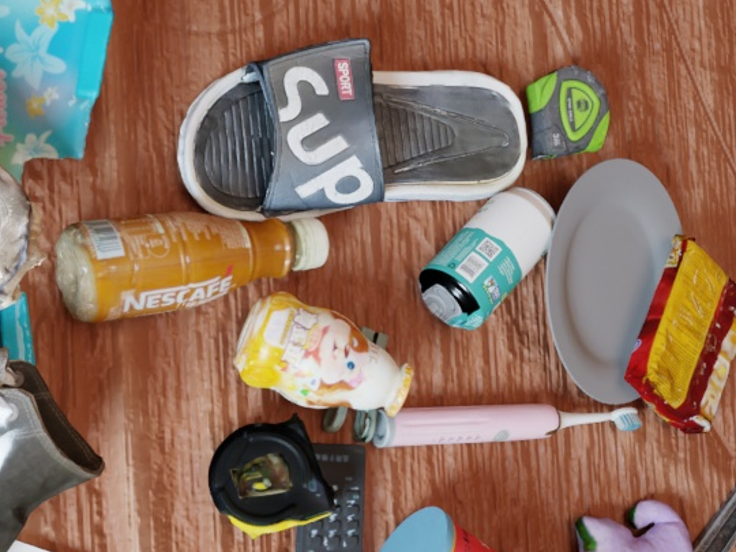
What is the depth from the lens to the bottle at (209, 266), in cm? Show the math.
Edge pixels: (55, 277), (328, 239)
Real size across the view ~ 16.7 cm
Size in pixels = sqrt((328 - 55)**2 + (277 - 239)**2) = 276 px
Focal length ~ 1250 px
Depth = focal length * real size / size in pixels = 1250 * 16.7 / 276 = 75.6 cm
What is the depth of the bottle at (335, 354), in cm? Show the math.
Edge pixels: (241, 329), (408, 395)
Real size across the view ~ 11.2 cm
Size in pixels = sqrt((408 - 241)**2 + (395 - 329)**2) = 180 px
Depth = focal length * real size / size in pixels = 1250 * 11.2 / 180 = 77.8 cm
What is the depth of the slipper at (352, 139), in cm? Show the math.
Edge pixels: (178, 142), (523, 109)
Real size across the view ~ 22.8 cm
Size in pixels = sqrt((523 - 178)**2 + (142 - 109)**2) = 347 px
Depth = focal length * real size / size in pixels = 1250 * 22.8 / 347 = 82.1 cm
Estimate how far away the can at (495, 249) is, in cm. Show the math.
Edge pixels: (542, 197), (434, 316)
Real size across the view ~ 11.1 cm
Size in pixels = sqrt((542 - 434)**2 + (316 - 197)**2) = 161 px
Depth = focal length * real size / size in pixels = 1250 * 11.1 / 161 = 86.2 cm
